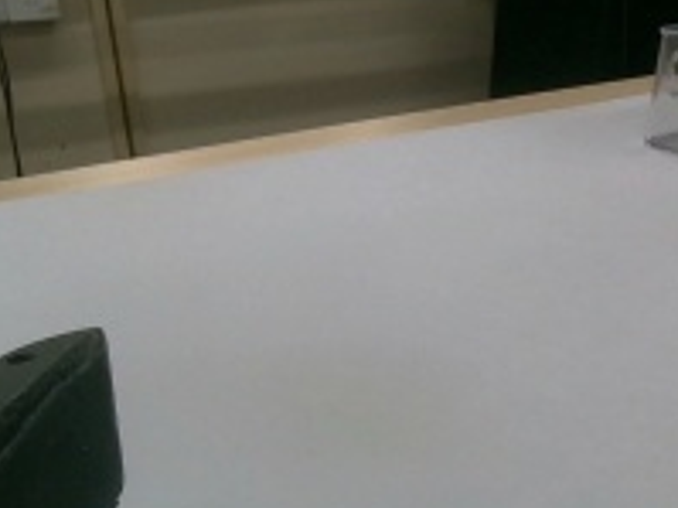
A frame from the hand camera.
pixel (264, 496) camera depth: 0.21 m
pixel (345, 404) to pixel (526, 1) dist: 1.38 m
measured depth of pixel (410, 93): 1.87 m
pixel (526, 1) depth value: 1.46 m
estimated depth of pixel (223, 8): 1.55 m
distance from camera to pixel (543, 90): 1.57 m
